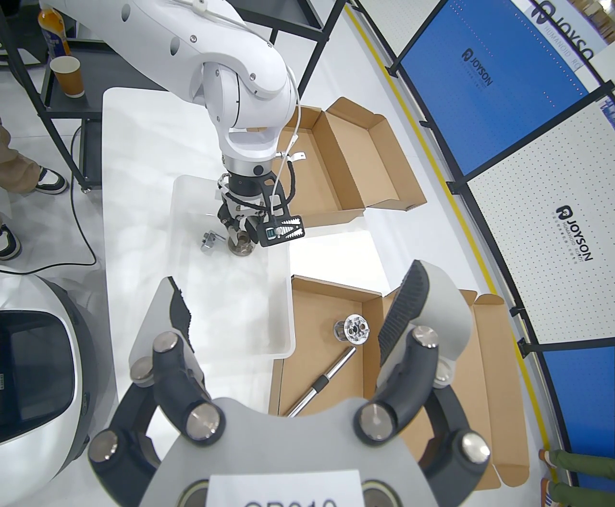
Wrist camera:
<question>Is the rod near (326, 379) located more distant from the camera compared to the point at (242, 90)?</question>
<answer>Yep</answer>
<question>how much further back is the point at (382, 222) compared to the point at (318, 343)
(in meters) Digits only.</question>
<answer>1.002</answer>
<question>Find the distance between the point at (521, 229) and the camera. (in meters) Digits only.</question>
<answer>1.575</answer>
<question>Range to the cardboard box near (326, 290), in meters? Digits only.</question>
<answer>0.478</answer>
